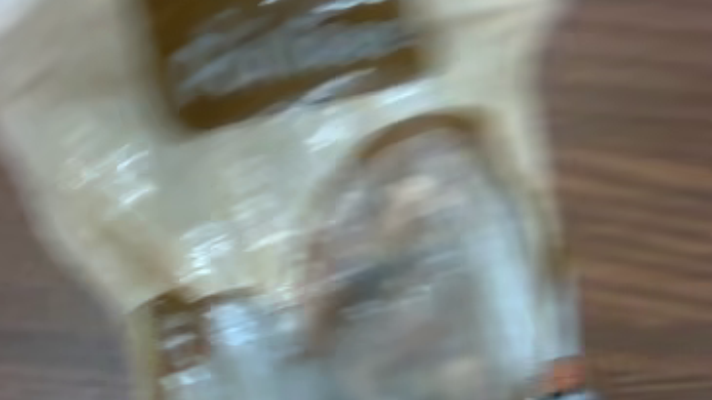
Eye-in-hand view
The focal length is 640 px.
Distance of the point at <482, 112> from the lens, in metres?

Depth: 0.194 m.

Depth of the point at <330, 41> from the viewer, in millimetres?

I'd say 181 mm.

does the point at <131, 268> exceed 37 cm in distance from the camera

no

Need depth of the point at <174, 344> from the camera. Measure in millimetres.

188 mm.

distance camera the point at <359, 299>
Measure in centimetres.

Around 19.7 cm.

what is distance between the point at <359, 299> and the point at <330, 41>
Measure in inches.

They're about 3.0 in apart.

